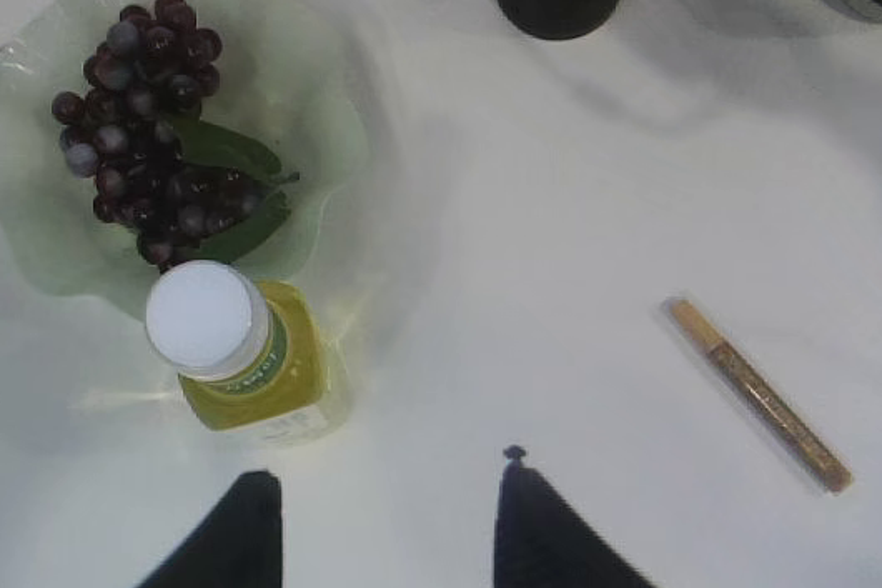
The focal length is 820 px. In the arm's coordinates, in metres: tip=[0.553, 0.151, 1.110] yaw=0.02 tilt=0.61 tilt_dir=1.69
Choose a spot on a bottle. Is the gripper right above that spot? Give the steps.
Bottle: at (242, 340)
Spot straight below the gripper: (419, 514)
Offset right in the image ≈ -0.058 m
Offset up in the image ≈ 0.058 m
Image right, in the arm's axes = (cos(yaw), sin(yaw)) = (cos(0.02), sin(0.02)) = (1.000, 0.020)
Image up, in the arm's axes = (-sin(yaw), cos(yaw)) = (-0.020, 1.000)
Move = offset right × image right + offset up × image up = -0.058 × (1.000, 0.020) + 0.058 × (-0.020, 1.000) = (-0.059, 0.057) m
New position = tip + move = (0.553, 0.151) + (-0.059, 0.057) = (0.494, 0.208) m
Distance to move = √((-0.059)² + 0.057²) = 0.082 m
Lined up (within 0.02 m)? 0.082 ≥ 0.02, so no
